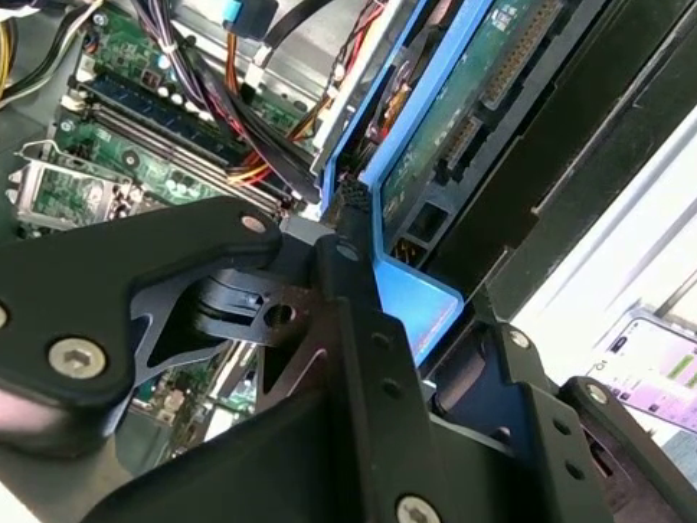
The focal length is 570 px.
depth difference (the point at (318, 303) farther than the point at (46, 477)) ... 38 mm
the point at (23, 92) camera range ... 355 mm
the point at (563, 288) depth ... 418 mm
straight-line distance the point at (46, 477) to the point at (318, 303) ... 50 mm
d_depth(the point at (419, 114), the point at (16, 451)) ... 102 mm
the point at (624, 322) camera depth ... 418 mm
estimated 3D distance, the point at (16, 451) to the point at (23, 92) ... 356 mm
